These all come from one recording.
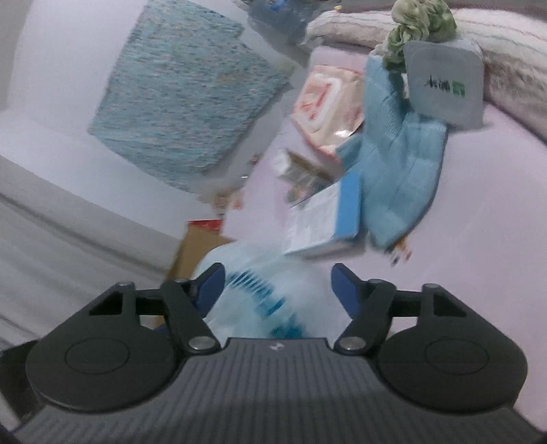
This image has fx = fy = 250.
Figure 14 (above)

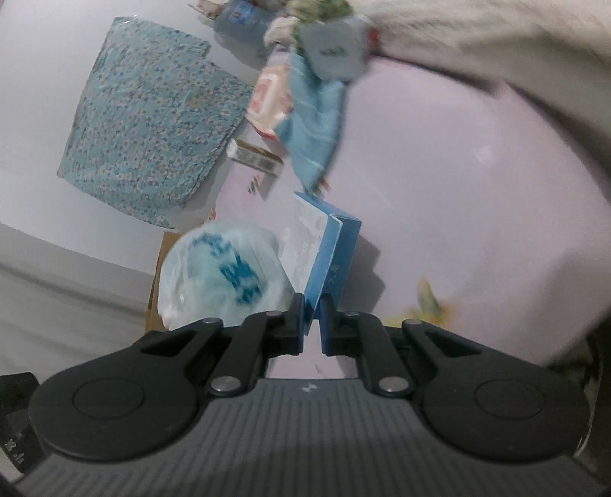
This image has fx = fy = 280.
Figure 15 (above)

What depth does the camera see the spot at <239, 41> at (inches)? 52.6
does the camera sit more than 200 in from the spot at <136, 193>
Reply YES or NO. NO
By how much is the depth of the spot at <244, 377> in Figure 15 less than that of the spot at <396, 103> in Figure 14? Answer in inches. 5.9
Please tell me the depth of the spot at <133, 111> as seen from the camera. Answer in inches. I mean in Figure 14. 62.9
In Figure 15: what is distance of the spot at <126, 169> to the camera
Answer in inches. 65.7
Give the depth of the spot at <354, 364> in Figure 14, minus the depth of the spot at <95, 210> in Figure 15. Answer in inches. -65.3
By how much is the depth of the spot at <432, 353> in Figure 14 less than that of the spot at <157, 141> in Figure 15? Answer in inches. 62.2
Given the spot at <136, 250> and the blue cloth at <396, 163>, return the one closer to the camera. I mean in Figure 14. blue cloth at <396, 163>
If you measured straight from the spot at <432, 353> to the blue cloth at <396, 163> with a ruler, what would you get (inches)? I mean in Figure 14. 8.0
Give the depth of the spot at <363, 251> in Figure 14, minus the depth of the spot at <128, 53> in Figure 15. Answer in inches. -37.7
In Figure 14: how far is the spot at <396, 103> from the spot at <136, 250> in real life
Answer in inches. 74.0
